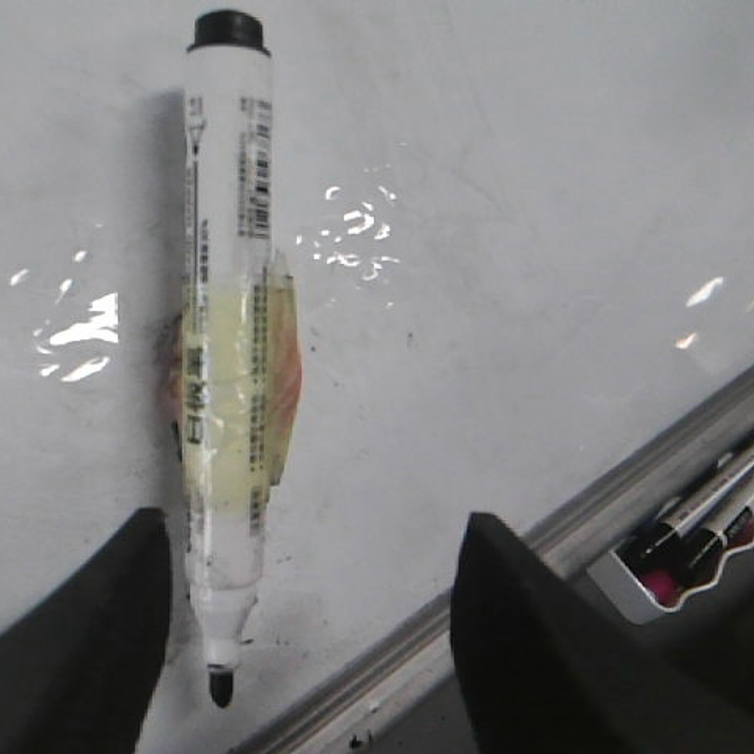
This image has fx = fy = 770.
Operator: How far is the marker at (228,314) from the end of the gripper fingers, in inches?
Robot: 1.9 inches
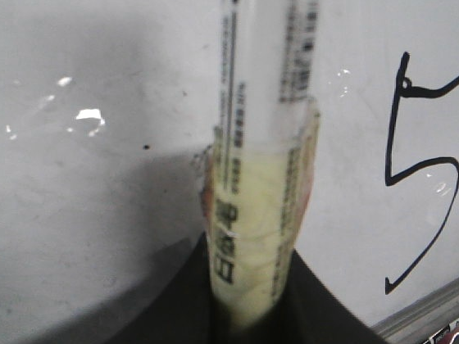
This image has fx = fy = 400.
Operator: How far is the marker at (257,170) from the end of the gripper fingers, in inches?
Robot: 2.3 inches
